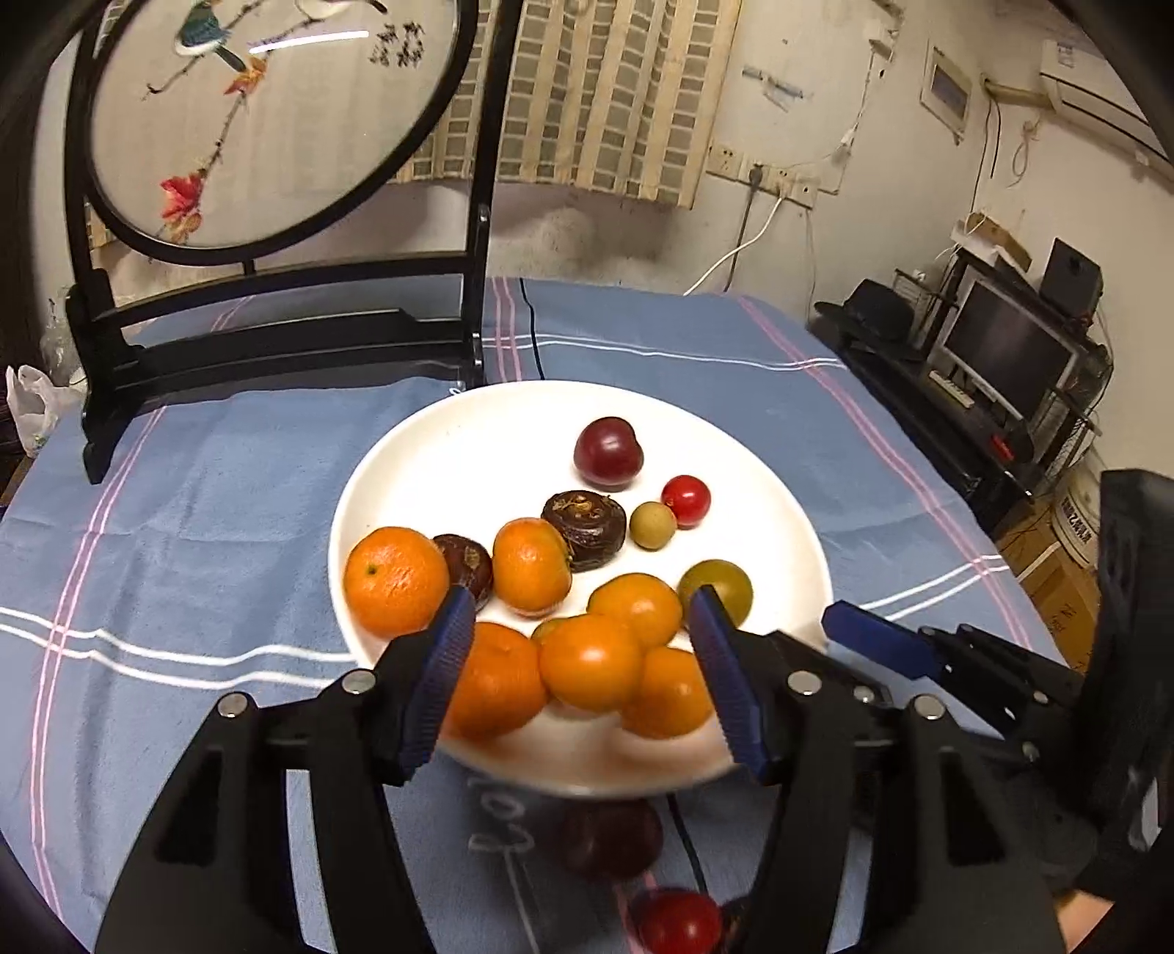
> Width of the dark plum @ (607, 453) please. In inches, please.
1.6 inches wide.
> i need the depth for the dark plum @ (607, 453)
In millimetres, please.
It's roughly 255 millimetres from the lens.
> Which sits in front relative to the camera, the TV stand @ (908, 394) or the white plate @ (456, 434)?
The nearer one is the white plate.
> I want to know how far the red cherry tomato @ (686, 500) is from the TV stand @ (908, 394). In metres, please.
Roughly 0.969 metres.
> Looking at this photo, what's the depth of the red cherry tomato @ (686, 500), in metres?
About 0.248 metres.
